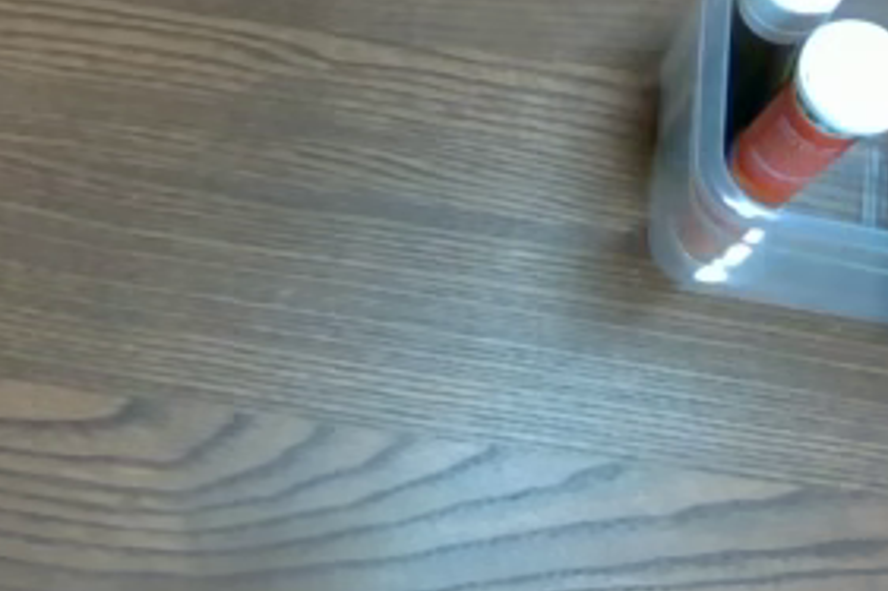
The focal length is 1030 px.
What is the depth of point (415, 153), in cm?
42.0
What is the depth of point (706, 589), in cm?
37.4
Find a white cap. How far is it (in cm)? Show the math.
Pixel: (854, 67)
Edges: (837, 21), (875, 134)
Apparent size = sqrt((875 - 837)**2 + (134 - 21)**2) = 119 px
True size ~ 3.5 cm
Distance = focal length * true size / apparent size = 1030 * 3.5 / 119 = 30.3 cm
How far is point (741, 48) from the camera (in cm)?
35.5
